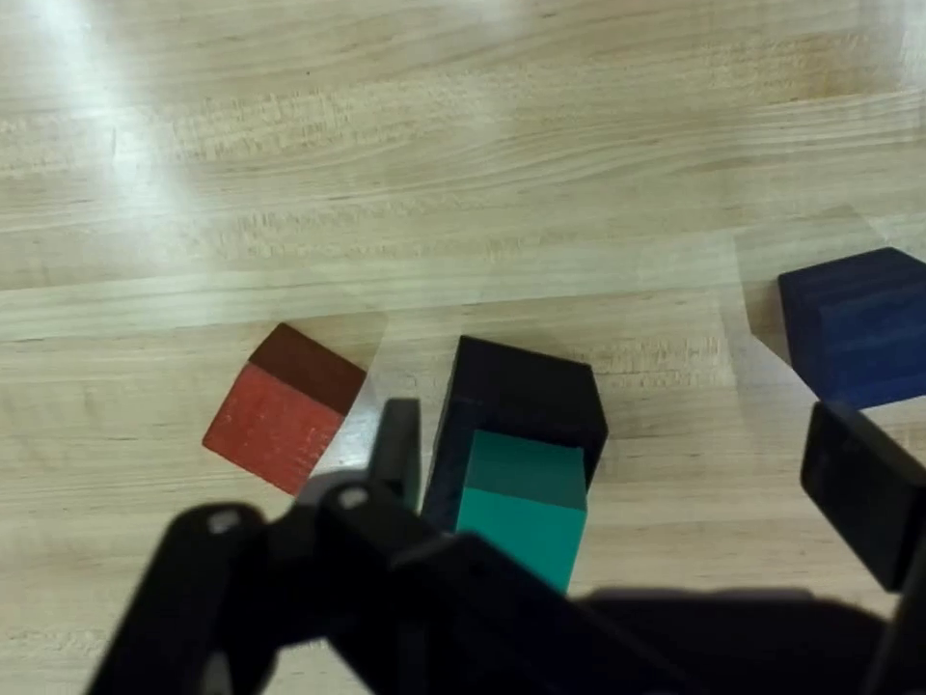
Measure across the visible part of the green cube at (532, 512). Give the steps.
True size ≈ 4.3 cm
Edge pixels: (462, 499), (585, 522)
Size in pixels = sqrt((585 - 462)^2 + (522 - 499)^2) = 125 px
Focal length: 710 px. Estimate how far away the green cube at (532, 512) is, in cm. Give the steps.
Depth = focal length * true size / size in pixels = 710 * 4.3 / 125 = 24.4 cm
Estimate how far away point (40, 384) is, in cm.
37.1
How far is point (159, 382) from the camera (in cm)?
36.7
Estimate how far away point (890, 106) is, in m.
0.299
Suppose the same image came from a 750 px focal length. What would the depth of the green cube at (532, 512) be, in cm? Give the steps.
Depth = focal length * true size / size in pixels = 750 * 4.3 / 125 = 25.8 cm
